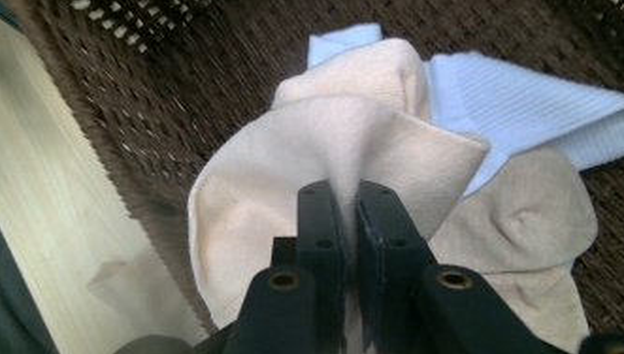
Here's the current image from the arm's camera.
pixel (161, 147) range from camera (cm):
21.4
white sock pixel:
(519, 106)
